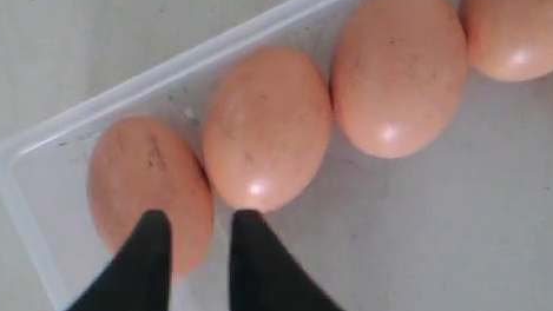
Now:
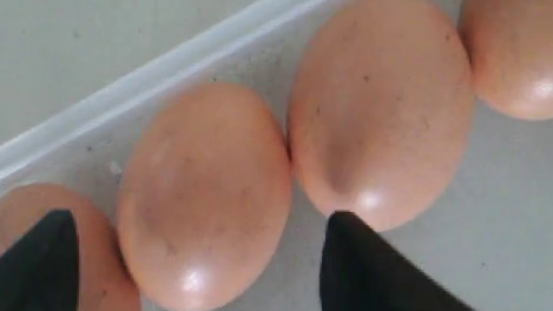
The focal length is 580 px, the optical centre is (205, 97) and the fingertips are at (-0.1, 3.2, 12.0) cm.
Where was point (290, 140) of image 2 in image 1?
[332, 87]
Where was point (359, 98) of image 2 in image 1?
[386, 56]
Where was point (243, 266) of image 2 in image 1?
[297, 176]
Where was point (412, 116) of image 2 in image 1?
[424, 71]
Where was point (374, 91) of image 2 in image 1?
[397, 52]
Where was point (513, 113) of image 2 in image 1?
[495, 76]
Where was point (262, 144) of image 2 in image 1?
[311, 89]
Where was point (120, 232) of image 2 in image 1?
[206, 151]
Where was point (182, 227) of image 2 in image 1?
[257, 144]
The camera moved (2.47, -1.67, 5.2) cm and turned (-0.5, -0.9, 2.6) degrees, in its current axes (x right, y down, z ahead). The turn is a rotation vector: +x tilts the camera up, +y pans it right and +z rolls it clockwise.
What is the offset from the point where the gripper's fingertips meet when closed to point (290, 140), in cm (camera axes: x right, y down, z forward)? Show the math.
Same point in image 1: (332, 87)
Lens distortion: small
With the camera's turn undone = (332, 87) rotated by (0.5, 0.9, -2.6) degrees = (341, 76)
Disparity in y = 76 - 140 = -64 px
Pixels from centre = 76 - 97 = -21 px
Depth = (focal length * move down - pixels from centre * move ahead) / disparity = (580 * (-1.67) - (-21) * 5.2) / (-64) = (-968.6 - (-109.2)) / (-64) = -859.4 / (-64) = 13.4 cm
Right of the camera = (x - centre x) * depth / focal length = (290 - 205) * 13.4 / 580 = 2.0 cm
Down from the camera = (y - centre y) * depth / focal length = (140 - 97) * 13.4 / 580 = 1.0 cm
Offset = (right, down, depth) - fingertips = (2.0, 1.0, 13.4) - (-0.1, 3.2, 12.0) = (2.1, -2.2, 1.4) cm
If I closed now, would that point be between the fingertips? no
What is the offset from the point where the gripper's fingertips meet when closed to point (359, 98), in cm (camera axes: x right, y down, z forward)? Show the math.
Same point in image 1: (386, 56)
Lens distortion: small
With the camera's turn undone = (386, 56) rotated by (0.5, 0.9, -2.6) degrees = (394, 42)
Disparity in y = 42 - 98 = -56 px
Pixels from centre = 42 - 97 = -55 px
Depth = (focal length * move down - pixels from centre * move ahead) / disparity = (580 * (-1.67) - (-55) * 5.2) / (-56) = (-968.6 - (-286)) / (-56) = -682.6 / (-56) = 12.2 cm
Right of the camera = (x - centre x) * depth / focal length = (359 - 205) * 12.2 / 580 = 3.2 cm
Down from the camera = (y - centre y) * depth / focal length = (98 - 97) * 12.2 / 580 = 0.0 cm
Offset = (right, down, depth) - fingertips = (3.2, 0.0, 12.2) - (-0.1, 3.2, 12.0) = (3.3, -3.2, 0.2) cm
If I closed now, would that point be between the fingertips? no
